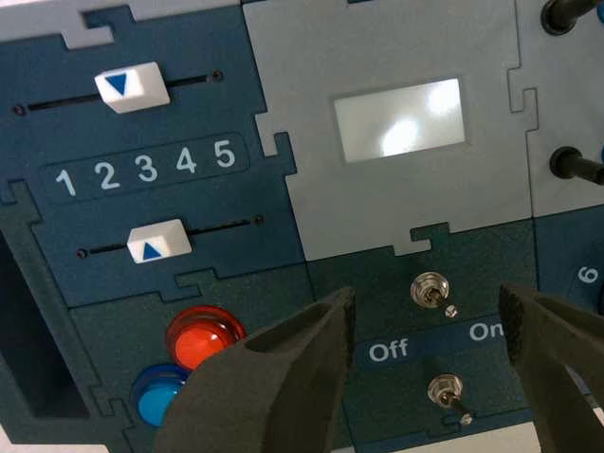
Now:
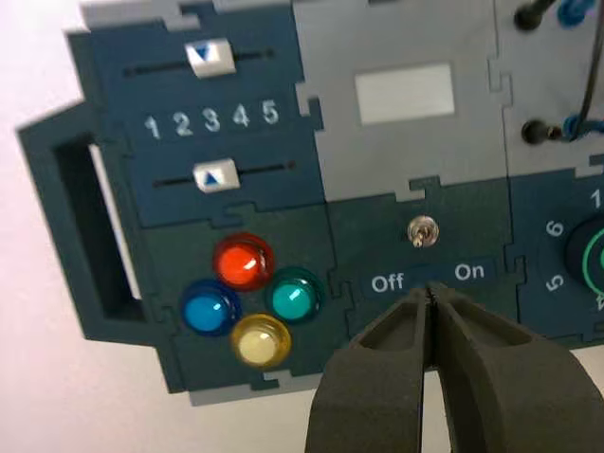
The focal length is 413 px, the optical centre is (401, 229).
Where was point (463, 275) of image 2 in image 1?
[479, 335]
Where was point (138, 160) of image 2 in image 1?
[52, 225]
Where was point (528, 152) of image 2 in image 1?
[558, 186]
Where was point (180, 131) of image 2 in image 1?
[105, 184]
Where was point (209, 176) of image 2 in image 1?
[147, 248]
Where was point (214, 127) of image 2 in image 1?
[151, 177]
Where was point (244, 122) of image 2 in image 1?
[190, 169]
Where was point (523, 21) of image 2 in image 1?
[554, 19]
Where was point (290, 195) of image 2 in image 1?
[259, 257]
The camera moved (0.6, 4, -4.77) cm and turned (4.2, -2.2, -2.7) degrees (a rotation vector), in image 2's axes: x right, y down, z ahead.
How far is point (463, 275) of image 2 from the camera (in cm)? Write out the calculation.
Same point in image 1: (479, 335)
Lens distortion: small
Without the rotation = (479, 335) rotated by (-4.2, 2.2, 2.7) degrees = (492, 373)
Parallax in y = 373 - 275 = 98 px
Pixels from centre = 373 - 229 = 144 px
Depth = (focal length * move down - pixels from centre * move ahead) / parallax = (413 * 4 - 144 * (-4.77)) / 98 = (1652 - (-686.88)) / 98 = 2338.88 / 98 = 23.9 cm
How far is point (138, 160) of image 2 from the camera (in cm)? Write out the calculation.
Same point in image 1: (52, 225)
Lens distortion: small
Without the rotation = (52, 225) rotated by (-4.2, 2.2, 2.7) degrees = (78, 239)
Parallax in y = 239 - 160 = 79 px
Pixels from centre = 239 - 229 = 10 px
Depth = (focal length * move down - pixels from centre * move ahead) / parallax = (413 * 4 - 10 * (-4.77)) / 79 = (1652 - (-47.7)) / 79 = 1699.7 / 79 = 21.5 cm
